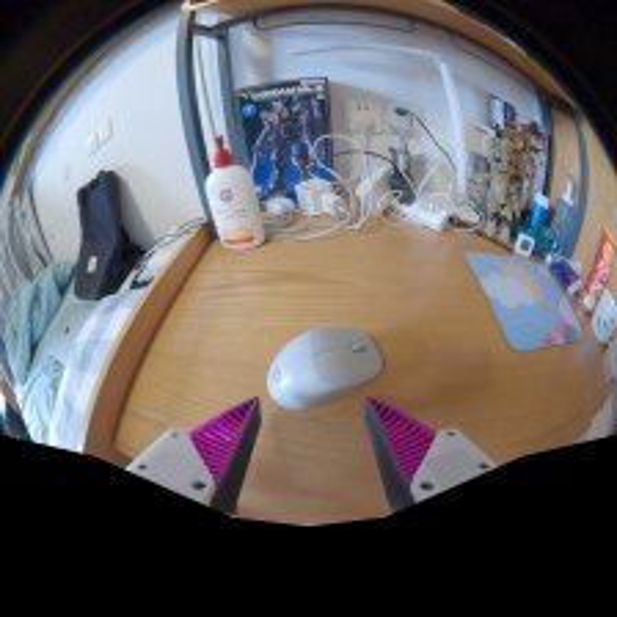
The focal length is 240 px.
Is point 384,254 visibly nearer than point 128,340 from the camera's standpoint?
No

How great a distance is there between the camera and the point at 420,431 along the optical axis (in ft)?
0.334

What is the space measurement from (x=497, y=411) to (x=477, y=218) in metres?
0.434

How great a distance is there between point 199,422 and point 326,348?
147 millimetres

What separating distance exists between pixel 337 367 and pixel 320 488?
0.109 m

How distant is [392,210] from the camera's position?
452mm

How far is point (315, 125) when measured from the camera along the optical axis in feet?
1.243

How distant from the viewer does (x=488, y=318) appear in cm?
25.6

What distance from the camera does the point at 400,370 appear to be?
0.227m

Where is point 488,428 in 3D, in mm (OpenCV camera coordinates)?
(179, 120, 163)

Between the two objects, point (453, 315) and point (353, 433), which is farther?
point (453, 315)

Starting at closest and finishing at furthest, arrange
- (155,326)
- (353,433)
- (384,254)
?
1. (353,433)
2. (155,326)
3. (384,254)

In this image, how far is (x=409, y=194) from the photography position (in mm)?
386

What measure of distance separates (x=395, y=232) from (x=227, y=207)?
11.59 inches

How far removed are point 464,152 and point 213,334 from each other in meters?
0.629

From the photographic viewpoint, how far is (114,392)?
20.3 centimetres

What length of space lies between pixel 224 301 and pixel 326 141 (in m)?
0.375

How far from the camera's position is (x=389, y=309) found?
283mm

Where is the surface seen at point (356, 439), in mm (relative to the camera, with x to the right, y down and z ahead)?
(41, 115, 185)

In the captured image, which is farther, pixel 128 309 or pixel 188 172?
pixel 188 172

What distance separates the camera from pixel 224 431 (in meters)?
0.106

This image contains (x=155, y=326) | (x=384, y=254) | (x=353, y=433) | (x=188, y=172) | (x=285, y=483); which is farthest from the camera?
(x=188, y=172)

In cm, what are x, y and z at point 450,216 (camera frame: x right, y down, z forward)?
(29.5, -19.1, 41.4)
